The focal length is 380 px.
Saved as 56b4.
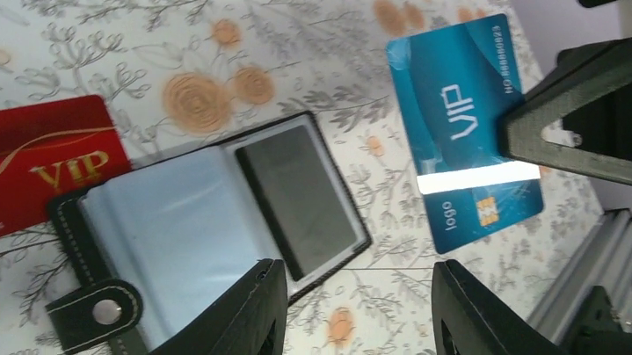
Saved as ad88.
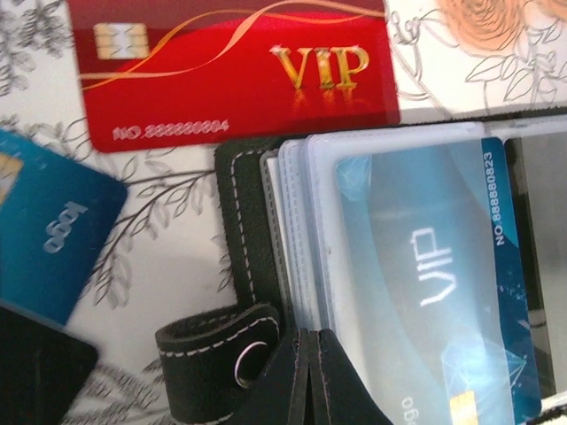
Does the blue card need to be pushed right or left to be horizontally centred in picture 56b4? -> left
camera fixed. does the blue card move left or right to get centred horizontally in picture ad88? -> right
